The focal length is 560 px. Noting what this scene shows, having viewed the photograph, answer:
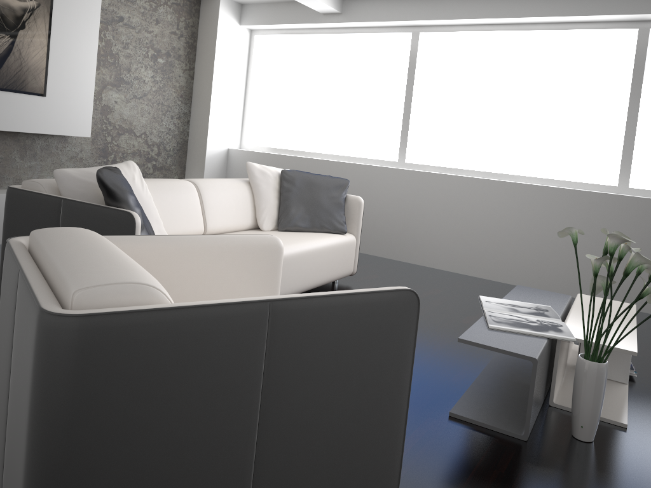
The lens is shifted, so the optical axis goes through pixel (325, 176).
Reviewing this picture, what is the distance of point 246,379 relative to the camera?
3.96 ft

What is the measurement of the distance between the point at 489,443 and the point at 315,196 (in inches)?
92.5

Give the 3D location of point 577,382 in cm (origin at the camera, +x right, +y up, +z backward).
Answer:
(95, -78, -212)

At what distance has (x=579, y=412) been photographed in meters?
2.11

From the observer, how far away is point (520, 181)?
4.94 metres

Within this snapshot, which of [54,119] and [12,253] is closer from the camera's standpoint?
[12,253]

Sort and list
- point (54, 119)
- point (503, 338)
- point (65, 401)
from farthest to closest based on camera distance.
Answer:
1. point (54, 119)
2. point (503, 338)
3. point (65, 401)

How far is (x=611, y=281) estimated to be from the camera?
2100 millimetres

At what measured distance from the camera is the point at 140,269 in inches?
48.2

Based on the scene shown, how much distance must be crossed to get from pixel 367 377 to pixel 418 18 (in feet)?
14.3

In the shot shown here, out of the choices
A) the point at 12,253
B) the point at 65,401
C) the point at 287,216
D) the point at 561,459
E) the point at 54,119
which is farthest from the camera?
the point at 54,119

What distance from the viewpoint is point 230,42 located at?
20.4 feet

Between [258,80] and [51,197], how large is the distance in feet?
14.5

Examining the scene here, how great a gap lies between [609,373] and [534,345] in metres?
0.84

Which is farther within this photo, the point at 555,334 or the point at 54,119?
the point at 54,119

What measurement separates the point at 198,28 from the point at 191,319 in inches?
217

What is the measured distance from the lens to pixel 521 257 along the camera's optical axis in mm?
4731

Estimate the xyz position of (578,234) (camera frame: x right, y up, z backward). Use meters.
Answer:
(2.04, -0.47, -4.50)

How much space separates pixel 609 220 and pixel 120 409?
424cm

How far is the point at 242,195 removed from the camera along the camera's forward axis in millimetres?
3904

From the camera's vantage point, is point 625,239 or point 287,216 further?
point 287,216

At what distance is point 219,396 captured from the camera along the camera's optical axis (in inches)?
46.2

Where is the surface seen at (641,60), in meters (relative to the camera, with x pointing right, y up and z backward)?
(2.52, 0.93, -4.47)
